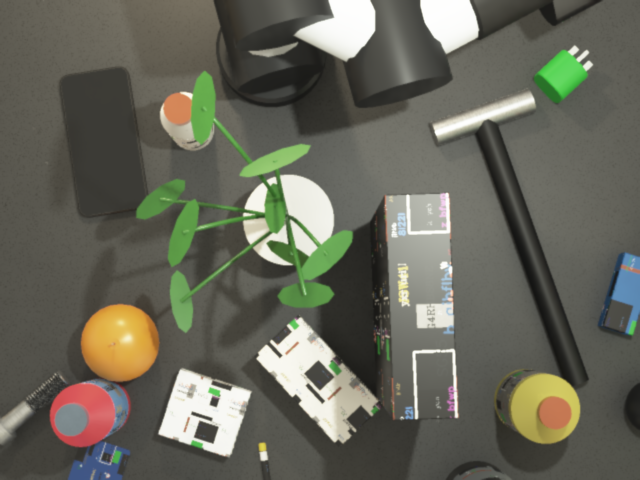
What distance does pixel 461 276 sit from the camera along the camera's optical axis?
129.2cm

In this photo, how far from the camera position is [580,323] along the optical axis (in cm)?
128.9

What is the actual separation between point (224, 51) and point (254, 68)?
4.59 inches

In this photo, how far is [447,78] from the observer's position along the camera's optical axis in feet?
3.444

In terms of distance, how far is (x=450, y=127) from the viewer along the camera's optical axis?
4.185 ft

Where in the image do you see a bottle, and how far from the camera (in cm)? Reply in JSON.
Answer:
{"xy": [89, 411], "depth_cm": 114.2}

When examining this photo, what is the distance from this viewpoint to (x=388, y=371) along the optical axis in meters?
1.041

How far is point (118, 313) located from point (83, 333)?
0.142ft

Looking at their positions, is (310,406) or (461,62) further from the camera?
(461,62)

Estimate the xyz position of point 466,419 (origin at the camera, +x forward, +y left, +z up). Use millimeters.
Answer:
(1283, -156, -191)

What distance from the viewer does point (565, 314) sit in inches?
50.04

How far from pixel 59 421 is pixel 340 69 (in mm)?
478

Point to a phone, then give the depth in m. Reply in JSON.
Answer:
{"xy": [103, 141], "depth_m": 1.293}

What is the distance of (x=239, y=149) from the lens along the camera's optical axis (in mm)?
956

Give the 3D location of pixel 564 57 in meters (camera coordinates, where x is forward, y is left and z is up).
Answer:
(1.263, -0.256, 0.191)

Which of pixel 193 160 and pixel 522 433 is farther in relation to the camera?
pixel 193 160

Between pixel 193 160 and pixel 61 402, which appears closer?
pixel 61 402

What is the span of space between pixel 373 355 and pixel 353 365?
0.078ft

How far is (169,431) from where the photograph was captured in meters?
1.255
